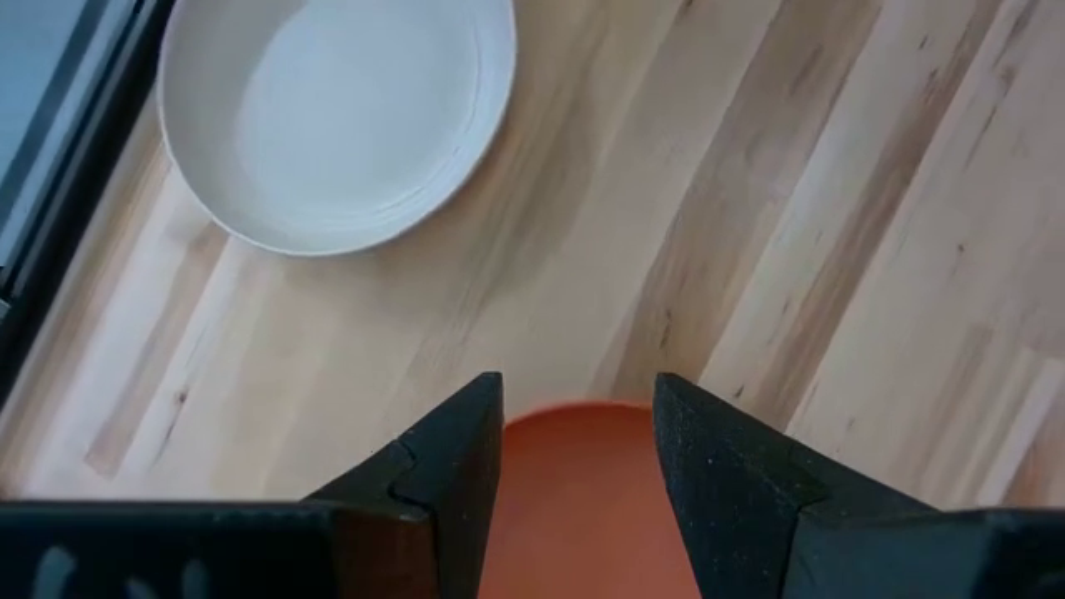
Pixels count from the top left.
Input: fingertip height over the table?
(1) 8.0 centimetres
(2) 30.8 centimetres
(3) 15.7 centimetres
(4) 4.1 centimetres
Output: 3
